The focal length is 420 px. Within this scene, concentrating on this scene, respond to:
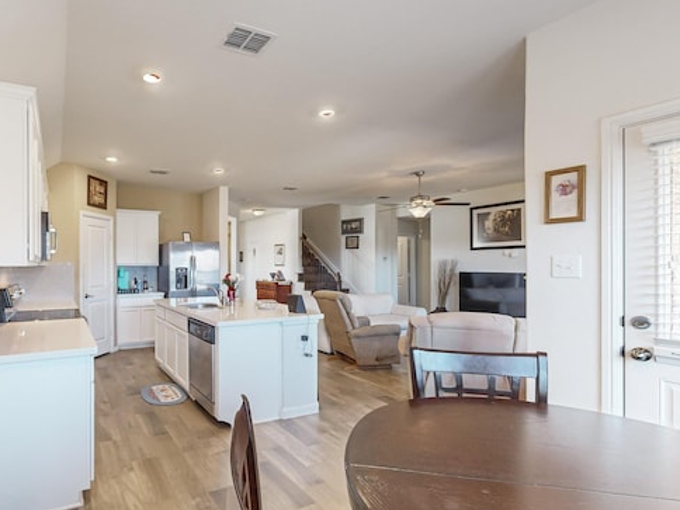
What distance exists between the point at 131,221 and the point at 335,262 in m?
5.19

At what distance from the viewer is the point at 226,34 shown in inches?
94.2

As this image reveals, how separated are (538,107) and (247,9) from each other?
1.69 meters

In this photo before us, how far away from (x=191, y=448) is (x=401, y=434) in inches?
88.8

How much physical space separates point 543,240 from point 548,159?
17.8 inches

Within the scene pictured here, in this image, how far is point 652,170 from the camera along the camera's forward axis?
2.13 metres

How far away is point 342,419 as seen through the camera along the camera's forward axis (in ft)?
12.0

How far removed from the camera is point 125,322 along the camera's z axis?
6.20 m

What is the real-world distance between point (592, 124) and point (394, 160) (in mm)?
3327

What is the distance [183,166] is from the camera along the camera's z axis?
5482 mm

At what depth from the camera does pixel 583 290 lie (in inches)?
91.2

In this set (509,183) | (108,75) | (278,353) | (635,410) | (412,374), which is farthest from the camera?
(509,183)

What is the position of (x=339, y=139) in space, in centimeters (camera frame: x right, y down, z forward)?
(-3, -122, 450)

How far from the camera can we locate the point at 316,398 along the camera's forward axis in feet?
12.7

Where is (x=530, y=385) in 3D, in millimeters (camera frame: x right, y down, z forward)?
(1187, 827, 2752)

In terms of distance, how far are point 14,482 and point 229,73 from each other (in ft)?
9.01

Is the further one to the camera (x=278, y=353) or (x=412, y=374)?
(x=278, y=353)

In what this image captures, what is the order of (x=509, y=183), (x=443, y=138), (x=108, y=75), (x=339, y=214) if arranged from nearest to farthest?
(x=108, y=75), (x=443, y=138), (x=509, y=183), (x=339, y=214)

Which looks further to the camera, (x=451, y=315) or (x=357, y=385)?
(x=357, y=385)

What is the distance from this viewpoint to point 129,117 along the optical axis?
3.61m

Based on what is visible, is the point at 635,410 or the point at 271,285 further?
the point at 271,285

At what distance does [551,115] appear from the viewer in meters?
2.46

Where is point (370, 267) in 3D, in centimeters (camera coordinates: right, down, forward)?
(64, 29, 957)
